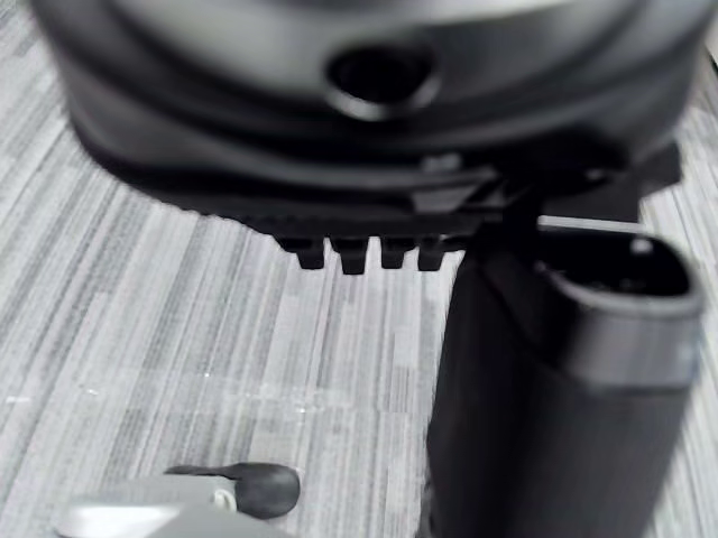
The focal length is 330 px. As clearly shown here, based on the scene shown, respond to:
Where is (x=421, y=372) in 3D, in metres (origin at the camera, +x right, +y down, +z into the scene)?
(0.088, 0.151, 0.620)

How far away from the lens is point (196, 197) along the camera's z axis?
2.14 inches

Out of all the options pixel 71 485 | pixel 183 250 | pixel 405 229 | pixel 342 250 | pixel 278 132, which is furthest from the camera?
pixel 183 250

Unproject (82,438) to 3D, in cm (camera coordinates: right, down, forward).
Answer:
(-41.9, 21.0, 47.9)

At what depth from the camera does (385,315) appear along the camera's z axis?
2.092ft

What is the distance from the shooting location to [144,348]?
532mm

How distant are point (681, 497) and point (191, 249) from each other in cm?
106.9

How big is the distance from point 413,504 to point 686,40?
2.088 feet

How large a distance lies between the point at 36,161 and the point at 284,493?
711 millimetres

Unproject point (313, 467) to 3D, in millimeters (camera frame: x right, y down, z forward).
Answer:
(-96, 279, 533)

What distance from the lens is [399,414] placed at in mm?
588

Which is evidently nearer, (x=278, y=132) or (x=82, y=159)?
(x=278, y=132)

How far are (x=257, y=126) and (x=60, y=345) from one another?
662 millimetres

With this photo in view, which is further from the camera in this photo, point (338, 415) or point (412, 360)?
point (412, 360)

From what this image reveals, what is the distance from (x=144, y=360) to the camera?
20.73 inches

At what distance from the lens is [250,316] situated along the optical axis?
22.88 inches

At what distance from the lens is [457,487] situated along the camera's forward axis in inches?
2.28

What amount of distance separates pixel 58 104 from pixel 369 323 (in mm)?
726

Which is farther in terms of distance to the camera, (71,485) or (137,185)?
(71,485)

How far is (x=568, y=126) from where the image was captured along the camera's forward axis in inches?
1.73

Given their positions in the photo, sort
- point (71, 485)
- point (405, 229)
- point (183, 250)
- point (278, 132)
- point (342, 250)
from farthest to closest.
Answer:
point (183, 250) > point (71, 485) > point (342, 250) > point (405, 229) > point (278, 132)

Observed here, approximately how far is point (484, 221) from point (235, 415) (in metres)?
0.566

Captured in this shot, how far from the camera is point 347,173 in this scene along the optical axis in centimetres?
4.9
